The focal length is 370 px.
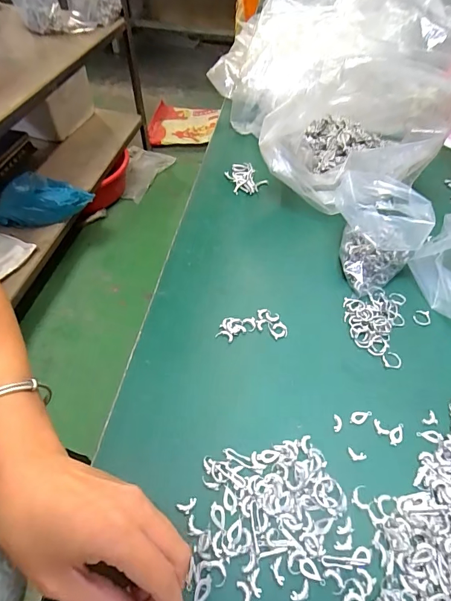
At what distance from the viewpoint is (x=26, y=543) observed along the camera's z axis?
8.23 inches

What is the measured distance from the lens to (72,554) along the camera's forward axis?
0.204 m

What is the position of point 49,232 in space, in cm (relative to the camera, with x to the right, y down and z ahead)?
(-54.3, -21.2, 115.0)

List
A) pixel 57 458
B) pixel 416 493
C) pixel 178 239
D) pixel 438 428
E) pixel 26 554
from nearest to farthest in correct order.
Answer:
pixel 26 554 → pixel 57 458 → pixel 416 493 → pixel 438 428 → pixel 178 239

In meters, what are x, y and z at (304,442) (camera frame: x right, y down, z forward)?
(0.064, 0.113, 0.306)

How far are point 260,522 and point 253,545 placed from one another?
14 millimetres

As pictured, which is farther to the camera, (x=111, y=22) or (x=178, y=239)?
(x=111, y=22)

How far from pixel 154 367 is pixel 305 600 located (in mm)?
198

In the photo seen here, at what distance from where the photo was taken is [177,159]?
1799mm

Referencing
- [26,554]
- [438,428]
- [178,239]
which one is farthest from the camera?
[178,239]

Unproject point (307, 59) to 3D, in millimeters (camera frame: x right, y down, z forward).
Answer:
(123, -364, 536)

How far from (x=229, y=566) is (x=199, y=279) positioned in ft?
0.831

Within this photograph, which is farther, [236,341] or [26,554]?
[236,341]

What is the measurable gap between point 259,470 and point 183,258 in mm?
238

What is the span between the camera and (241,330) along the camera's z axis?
370mm

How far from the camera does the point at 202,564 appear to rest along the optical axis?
0.257 metres

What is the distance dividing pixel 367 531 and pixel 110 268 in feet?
4.169

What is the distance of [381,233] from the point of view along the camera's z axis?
395 mm

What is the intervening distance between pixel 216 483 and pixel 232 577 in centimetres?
5.6

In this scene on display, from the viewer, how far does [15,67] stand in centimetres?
120.4

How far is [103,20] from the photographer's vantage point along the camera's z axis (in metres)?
1.254

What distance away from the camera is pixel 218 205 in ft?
1.612

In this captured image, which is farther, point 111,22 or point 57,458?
point 111,22
